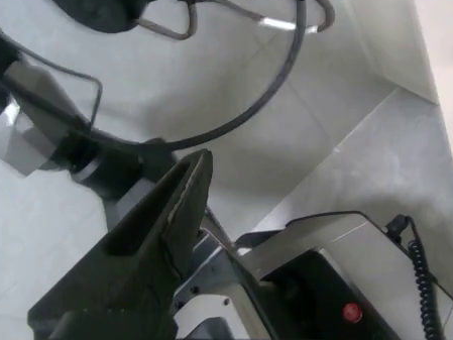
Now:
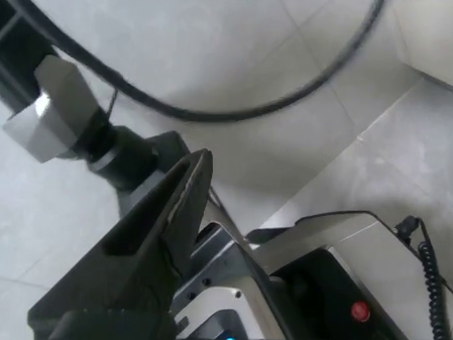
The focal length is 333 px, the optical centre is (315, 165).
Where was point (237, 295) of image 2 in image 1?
[225, 302]
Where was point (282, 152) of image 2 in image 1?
[270, 155]
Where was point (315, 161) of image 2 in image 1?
[304, 163]
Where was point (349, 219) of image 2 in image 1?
[340, 220]
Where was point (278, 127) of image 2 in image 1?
[265, 130]
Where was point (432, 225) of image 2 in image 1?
[419, 222]
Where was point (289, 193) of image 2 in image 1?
[279, 195]
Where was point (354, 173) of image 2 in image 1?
[343, 173]
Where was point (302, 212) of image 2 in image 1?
[292, 214]
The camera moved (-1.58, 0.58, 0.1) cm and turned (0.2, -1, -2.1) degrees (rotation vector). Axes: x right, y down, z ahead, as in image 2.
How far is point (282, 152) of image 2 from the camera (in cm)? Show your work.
Same point in image 1: (270, 155)
Lens distortion: small
With the camera's turn undone = (270, 155) rotated by (-0.2, 1, 2.1) degrees = (276, 155)
Shift in x = 276 - 282 = -6 px, too small to triangulate
Depth by eye ≈ 88.5 cm
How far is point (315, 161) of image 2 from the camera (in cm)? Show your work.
Same point in image 1: (304, 163)
Lens distortion: small
With the camera's turn undone = (304, 163) rotated by (-0.2, 1, 2.1) degrees = (310, 164)
Shift in x = 310 - 315 = -5 px, too small to triangulate
Depth by eye ≈ 95.5 cm
